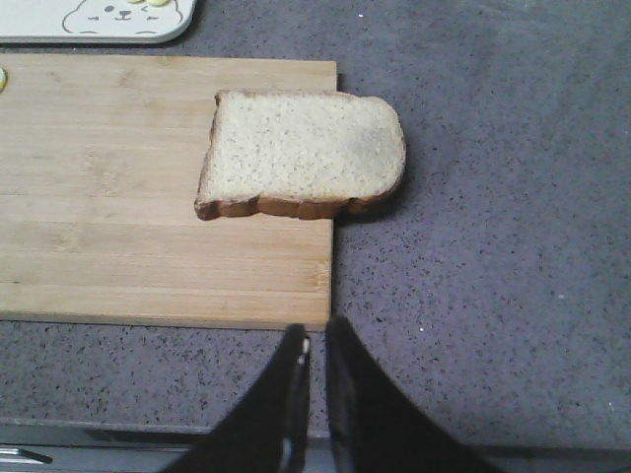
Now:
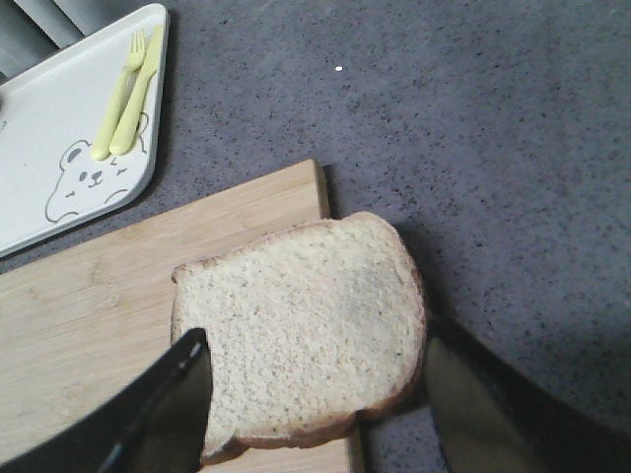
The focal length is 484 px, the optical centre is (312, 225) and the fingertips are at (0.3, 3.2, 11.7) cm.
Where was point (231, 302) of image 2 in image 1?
[266, 122]
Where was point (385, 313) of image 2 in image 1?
[379, 155]
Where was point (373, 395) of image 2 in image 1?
[363, 192]
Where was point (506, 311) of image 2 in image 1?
[442, 186]
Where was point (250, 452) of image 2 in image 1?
[258, 215]
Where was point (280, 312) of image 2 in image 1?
[305, 137]
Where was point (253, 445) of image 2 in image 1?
[266, 208]
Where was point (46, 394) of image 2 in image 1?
[66, 149]
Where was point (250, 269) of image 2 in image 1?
[285, 107]
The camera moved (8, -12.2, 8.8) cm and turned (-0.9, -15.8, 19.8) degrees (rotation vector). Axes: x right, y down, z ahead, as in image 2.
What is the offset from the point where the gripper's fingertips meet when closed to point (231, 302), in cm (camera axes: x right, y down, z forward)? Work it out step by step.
In image 1: (266, 122)
Lens distortion: small
Without the rotation = (266, 122) rotated by (0.9, 15.8, -19.8) degrees = (364, 113)
Shift in y = 113 - 302 = -189 px
Pixels from centre = 113 - 225 = -112 px
Depth = (focal length · move down - pixels from centre · move ahead) / shift = (484 · (-12.2) - (-112) · 8.8) / (-189) = (-5904.8 - (-985.6)) / (-189) = -4919.2 / (-189) = 26.0 cm
Right of the camera = (x - centre x) · depth / focal length = (231 - 312) · 26.0 / 484 = -4.4 cm
Down from the camera = (y - centre y) · depth / focal length = (302 - 225) · 26.0 / 484 = 4.1 cm
Offset = (right, down, depth) - fingertips = (-4.4, 4.1, 26.0) - (0.3, 3.2, 11.7) = (-4.7, 0.9, 14.3) cm
Between the fingers? no
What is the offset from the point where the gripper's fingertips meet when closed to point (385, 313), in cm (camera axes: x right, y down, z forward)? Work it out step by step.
In image 1: (379, 155)
Lens distortion: small
Without the rotation = (379, 155) rotated by (0.9, 15.8, -19.8) degrees = (489, 98)
Shift in y = 98 - 313 = -215 px
Pixels from centre = 98 - 225 = -127 px
Depth = (focal length · move down - pixels from centre · move ahead) / shift = (484 · (-12.2) - (-127) · 8.8) / (-215) = (-5904.8 - (-1117.6)) / (-215) = -4787.2 / (-215) = 22.3 cm
Right of the camera = (x - centre x) · depth / focal length = (385 - 312) · 22.3 / 484 = 3.4 cm
Down from the camera = (y - centre y) · depth / focal length = (313 - 225) · 22.3 / 484 = 4.1 cm
Offset = (right, down, depth) - fingertips = (3.4, 4.1, 22.3) - (0.3, 3.2, 11.7) = (3.1, 0.9, 10.6) cm
Between the fingers? no
